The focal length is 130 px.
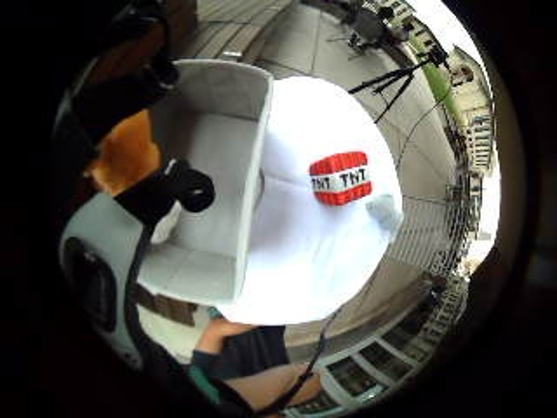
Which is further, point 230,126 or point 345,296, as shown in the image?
point 345,296

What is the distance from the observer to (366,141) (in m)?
0.386

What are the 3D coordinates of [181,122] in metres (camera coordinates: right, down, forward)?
(-0.275, -0.214, 0.263)

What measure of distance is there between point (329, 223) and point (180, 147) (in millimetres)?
463

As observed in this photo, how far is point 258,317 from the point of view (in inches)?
13.15

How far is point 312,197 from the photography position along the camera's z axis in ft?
1.156

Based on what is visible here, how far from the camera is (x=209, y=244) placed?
293 millimetres

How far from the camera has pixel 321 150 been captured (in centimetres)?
34.8

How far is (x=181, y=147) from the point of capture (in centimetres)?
26.8

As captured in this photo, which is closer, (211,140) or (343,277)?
(211,140)

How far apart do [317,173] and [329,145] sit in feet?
0.390

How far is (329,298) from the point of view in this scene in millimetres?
386

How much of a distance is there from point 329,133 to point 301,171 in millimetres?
153

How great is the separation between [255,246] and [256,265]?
0.056m

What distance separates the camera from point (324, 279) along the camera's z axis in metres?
0.376

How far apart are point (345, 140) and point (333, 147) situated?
0.058 metres

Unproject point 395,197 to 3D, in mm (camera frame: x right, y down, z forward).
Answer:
(489, -15, 453)

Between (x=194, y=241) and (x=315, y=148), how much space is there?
40.6 centimetres

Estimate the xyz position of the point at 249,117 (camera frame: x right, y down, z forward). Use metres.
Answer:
(-0.082, -0.207, 0.284)

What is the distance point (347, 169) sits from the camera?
0.843 feet
